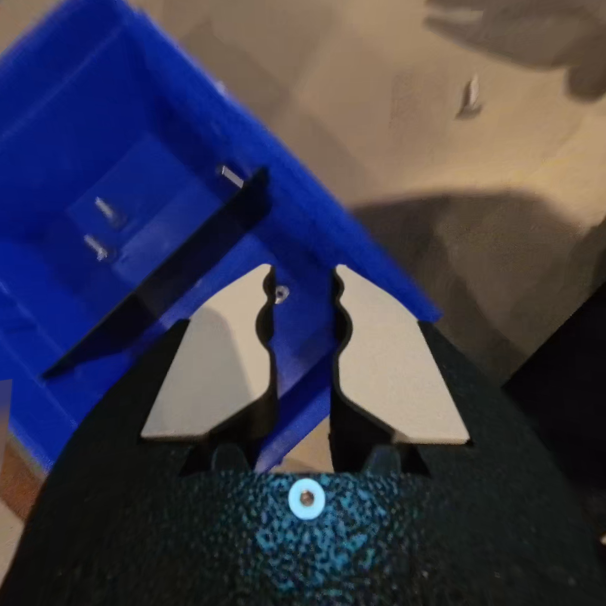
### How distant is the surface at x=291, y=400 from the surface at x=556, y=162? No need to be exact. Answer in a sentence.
The real-world distance between the surface at x=556, y=162 and the surface at x=291, y=400 is approximately 0.31 m.

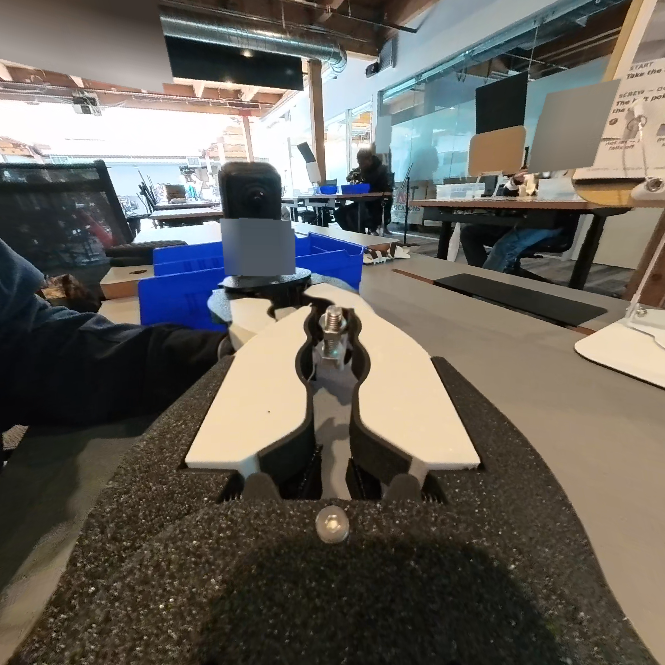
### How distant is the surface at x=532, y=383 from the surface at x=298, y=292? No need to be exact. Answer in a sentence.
The real-world distance between the surface at x=298, y=292 and the surface at x=532, y=383 is approximately 0.24 m.

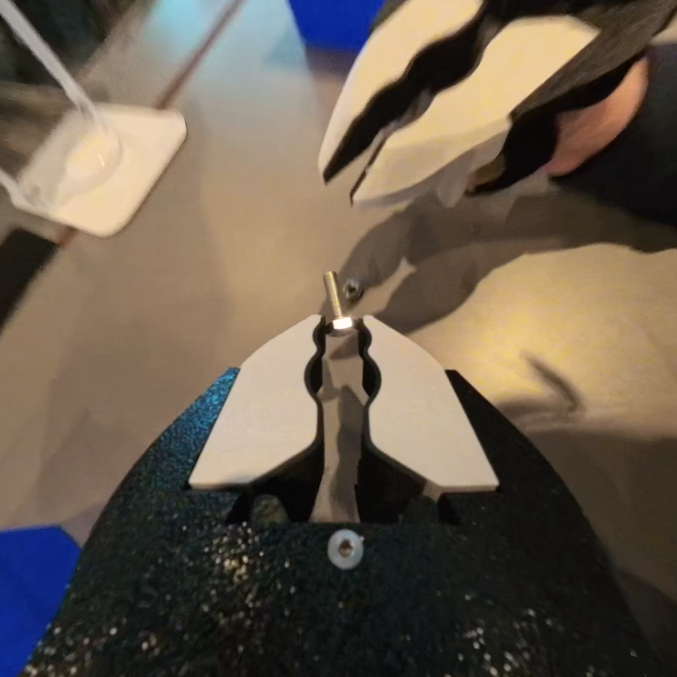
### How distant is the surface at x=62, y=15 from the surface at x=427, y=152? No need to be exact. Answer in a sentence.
The real-world distance between the surface at x=427, y=152 and the surface at x=62, y=15 is approximately 3.30 m.

